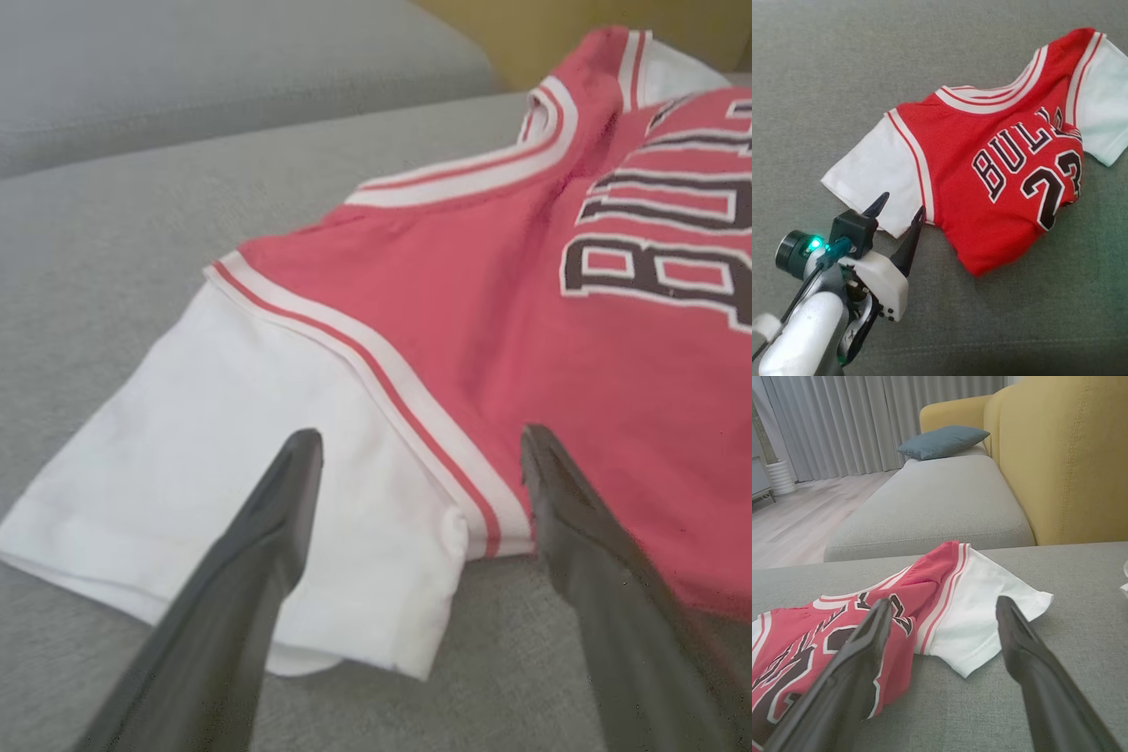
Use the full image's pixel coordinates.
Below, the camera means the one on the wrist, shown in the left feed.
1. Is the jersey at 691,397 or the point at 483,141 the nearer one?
the jersey at 691,397
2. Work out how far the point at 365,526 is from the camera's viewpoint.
approximately 5.7 inches
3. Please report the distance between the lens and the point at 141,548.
approximately 5.6 inches
